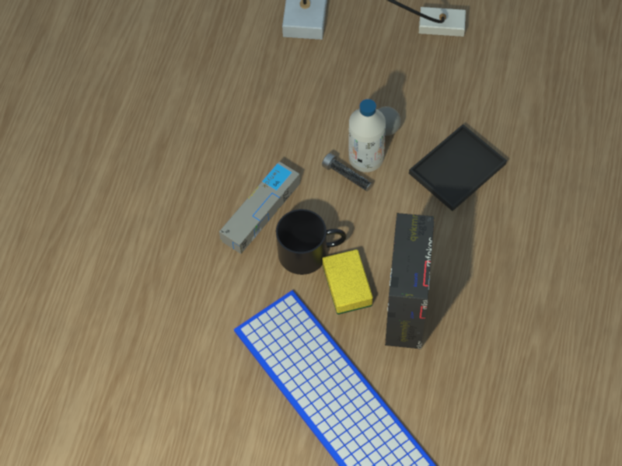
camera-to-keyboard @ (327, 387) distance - 224 cm
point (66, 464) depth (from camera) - 220 cm
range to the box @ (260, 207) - 238 cm
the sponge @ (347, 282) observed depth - 231 cm
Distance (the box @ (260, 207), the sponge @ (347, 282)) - 22 cm
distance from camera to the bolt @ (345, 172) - 244 cm
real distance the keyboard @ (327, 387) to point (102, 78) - 81 cm
